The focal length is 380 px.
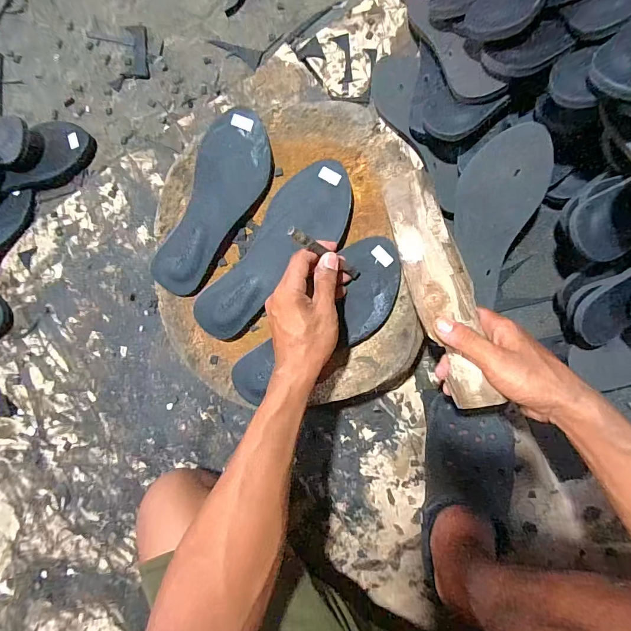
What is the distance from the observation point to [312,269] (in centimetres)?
40.0

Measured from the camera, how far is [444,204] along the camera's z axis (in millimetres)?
473

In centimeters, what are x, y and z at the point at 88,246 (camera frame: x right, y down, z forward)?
(-33.7, -10.2, 56.9)

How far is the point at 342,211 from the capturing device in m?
0.438

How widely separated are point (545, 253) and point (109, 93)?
0.656 m

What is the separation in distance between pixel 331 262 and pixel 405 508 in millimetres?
358

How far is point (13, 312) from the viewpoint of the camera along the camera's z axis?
586 mm

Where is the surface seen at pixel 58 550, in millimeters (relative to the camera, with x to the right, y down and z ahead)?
(-387, 354, 578)

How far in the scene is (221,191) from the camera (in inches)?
18.04

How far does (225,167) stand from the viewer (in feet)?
1.489

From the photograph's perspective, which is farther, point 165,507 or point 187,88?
point 187,88

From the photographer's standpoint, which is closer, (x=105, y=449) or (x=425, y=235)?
(x=425, y=235)

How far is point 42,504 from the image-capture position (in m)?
0.579

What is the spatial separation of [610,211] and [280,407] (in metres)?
0.381

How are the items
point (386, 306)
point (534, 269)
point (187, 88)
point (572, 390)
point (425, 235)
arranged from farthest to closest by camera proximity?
point (187, 88) → point (534, 269) → point (386, 306) → point (425, 235) → point (572, 390)

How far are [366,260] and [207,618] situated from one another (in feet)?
1.162

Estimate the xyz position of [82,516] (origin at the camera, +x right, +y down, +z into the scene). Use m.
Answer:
(-0.346, 0.298, 0.570)

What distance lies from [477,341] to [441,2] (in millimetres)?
408

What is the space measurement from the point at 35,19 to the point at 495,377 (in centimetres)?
81.2

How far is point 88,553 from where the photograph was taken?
0.573m

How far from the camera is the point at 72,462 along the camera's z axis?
0.575m

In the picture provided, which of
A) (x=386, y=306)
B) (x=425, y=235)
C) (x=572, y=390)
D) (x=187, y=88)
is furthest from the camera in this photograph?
(x=187, y=88)
